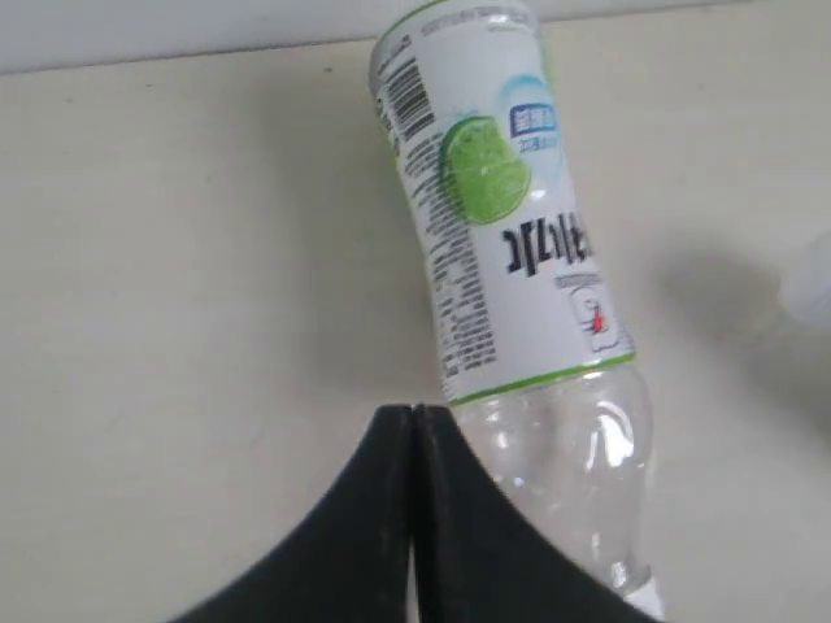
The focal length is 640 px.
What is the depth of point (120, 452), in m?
0.25
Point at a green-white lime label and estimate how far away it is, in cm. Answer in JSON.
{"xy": [460, 74], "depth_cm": 22.3}
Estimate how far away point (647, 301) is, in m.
0.28
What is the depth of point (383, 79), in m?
0.24
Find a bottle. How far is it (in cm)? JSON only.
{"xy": [547, 390], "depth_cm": 20.6}
